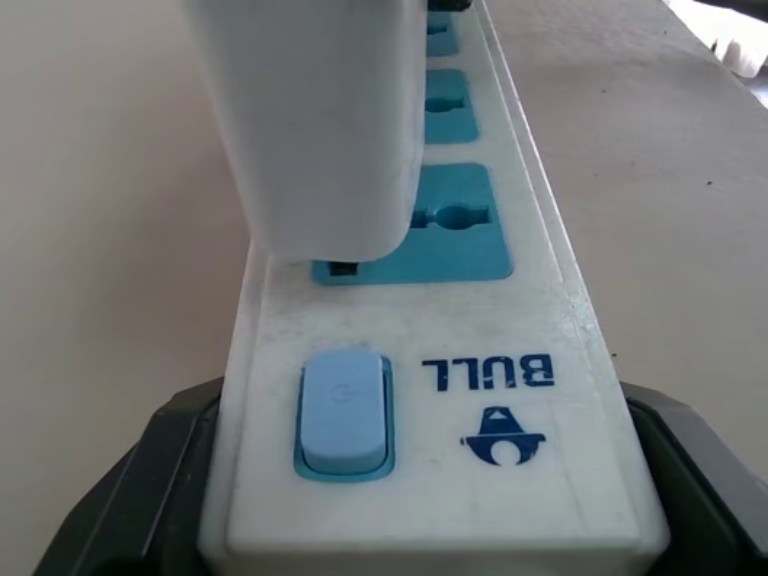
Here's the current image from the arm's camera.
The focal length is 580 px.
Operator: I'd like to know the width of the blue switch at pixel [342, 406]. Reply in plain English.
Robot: Roughly 11 millimetres.
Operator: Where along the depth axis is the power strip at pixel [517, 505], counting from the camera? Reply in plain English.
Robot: About 68 millimetres.
